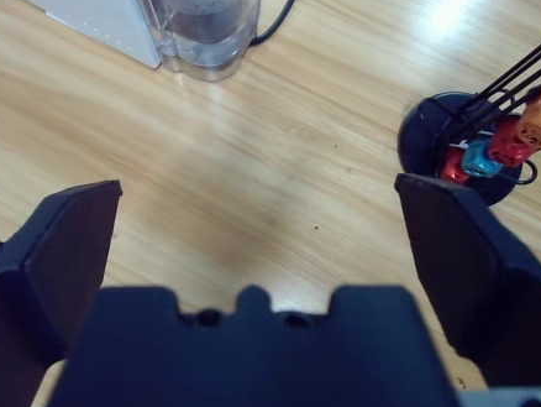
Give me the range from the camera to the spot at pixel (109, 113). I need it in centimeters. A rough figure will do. 33 centimeters
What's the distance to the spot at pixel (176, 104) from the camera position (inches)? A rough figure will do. 13 inches
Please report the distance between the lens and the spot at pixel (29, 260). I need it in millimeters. 69 millimeters
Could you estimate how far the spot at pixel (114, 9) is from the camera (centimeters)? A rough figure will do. 27 centimeters
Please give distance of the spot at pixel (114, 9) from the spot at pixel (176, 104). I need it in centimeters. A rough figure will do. 9 centimeters
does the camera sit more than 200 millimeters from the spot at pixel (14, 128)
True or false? True
